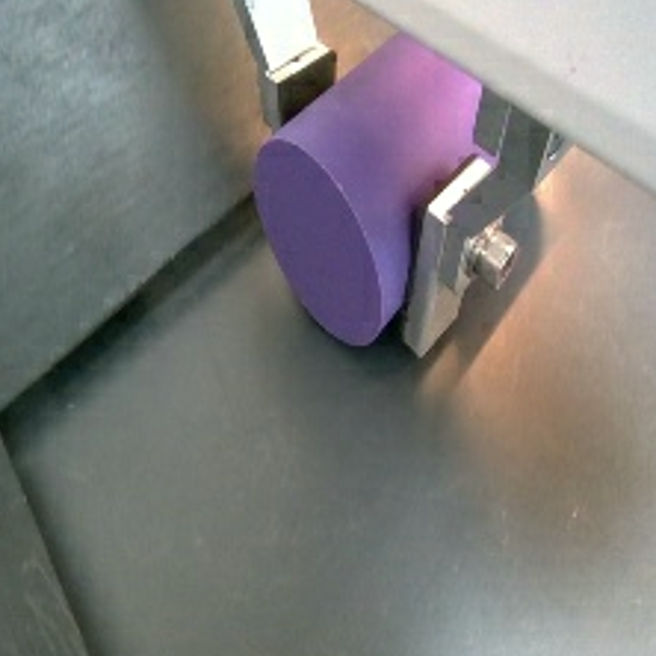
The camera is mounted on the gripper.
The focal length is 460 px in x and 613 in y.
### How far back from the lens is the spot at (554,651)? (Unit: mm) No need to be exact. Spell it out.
Ninety-nine millimetres.

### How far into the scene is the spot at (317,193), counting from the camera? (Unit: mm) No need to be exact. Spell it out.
One hundred twenty-one millimetres.

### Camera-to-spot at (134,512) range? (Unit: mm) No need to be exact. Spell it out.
One hundred twenty-five millimetres.

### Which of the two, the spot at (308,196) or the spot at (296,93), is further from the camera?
The spot at (296,93).

